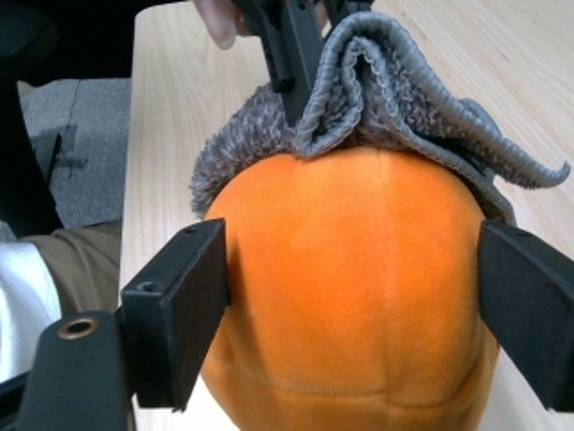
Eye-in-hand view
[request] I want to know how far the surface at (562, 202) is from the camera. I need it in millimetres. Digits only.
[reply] 245
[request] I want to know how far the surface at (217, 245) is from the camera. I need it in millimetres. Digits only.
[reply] 91
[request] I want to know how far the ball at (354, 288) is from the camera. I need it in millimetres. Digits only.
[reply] 81
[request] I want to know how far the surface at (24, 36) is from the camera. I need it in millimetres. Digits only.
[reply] 338
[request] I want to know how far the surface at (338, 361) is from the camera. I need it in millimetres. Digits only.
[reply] 80
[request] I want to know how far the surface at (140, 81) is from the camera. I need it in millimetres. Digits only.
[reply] 374
